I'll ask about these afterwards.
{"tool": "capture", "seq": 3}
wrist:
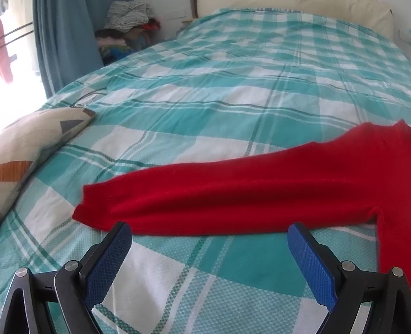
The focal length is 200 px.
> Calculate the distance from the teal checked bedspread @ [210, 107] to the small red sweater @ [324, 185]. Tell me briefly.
About 0.229 m apart.
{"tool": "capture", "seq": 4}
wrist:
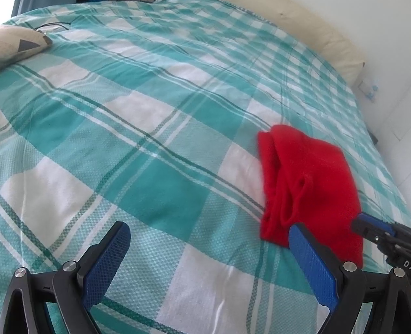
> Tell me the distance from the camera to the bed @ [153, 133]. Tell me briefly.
Approximately 0.236 m.
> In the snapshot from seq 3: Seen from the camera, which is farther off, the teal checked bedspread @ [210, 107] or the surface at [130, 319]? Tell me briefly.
I'd go with the teal checked bedspread @ [210, 107].
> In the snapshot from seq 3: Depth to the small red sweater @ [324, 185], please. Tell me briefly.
Roughly 0.181 m.
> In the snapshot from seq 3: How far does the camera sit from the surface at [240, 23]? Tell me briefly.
1.089 m or so.
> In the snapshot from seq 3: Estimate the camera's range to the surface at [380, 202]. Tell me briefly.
Approximately 0.153 m.
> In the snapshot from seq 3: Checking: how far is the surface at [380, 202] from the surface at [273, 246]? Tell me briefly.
It's about 0.134 m.
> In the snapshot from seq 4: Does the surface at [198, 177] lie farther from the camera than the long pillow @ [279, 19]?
No.
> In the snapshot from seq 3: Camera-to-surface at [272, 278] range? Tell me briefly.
The camera is 0.133 m from the surface at [272, 278].
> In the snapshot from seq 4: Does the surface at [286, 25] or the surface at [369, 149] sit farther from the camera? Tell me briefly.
It would be the surface at [286, 25].
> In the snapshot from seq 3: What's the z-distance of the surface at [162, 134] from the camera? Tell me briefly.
The surface at [162, 134] sits about 0.302 m away.
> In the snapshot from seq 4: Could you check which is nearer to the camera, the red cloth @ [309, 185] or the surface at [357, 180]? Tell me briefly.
The nearer one is the red cloth @ [309, 185].
